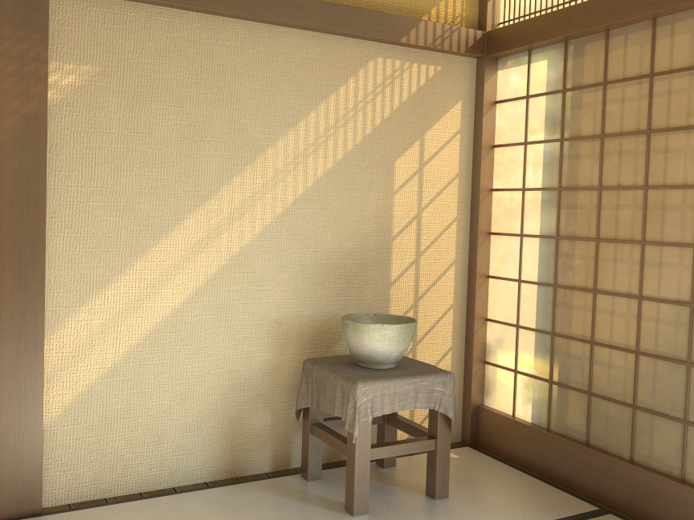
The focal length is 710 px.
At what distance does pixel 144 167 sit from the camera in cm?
319

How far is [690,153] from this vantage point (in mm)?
3048

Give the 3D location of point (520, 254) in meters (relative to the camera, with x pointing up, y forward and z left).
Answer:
(0.03, 3.92, -0.94)

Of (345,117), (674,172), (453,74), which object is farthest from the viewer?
(453,74)

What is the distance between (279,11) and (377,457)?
2123mm

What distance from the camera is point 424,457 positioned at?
390 cm

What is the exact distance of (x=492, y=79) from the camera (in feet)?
13.3

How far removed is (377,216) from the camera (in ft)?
12.6

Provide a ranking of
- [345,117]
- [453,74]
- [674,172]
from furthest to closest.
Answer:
[453,74]
[345,117]
[674,172]

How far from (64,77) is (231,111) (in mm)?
762

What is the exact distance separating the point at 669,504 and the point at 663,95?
177 cm

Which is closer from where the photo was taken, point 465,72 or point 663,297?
point 663,297

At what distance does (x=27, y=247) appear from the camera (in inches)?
114

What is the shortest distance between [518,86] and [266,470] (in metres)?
2.45

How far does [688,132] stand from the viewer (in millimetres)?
3053

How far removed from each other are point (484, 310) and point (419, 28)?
1622 mm

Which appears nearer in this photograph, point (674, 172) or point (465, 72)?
point (674, 172)

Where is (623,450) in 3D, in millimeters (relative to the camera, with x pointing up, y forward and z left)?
(-882, 3359, -1280)

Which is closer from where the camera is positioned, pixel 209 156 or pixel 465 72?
pixel 209 156

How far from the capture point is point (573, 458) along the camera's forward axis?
355 centimetres

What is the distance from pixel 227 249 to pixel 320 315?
2.03 ft

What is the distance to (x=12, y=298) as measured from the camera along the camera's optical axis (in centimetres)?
289

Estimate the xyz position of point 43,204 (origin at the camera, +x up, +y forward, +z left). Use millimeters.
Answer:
(232, 2920, 1260)
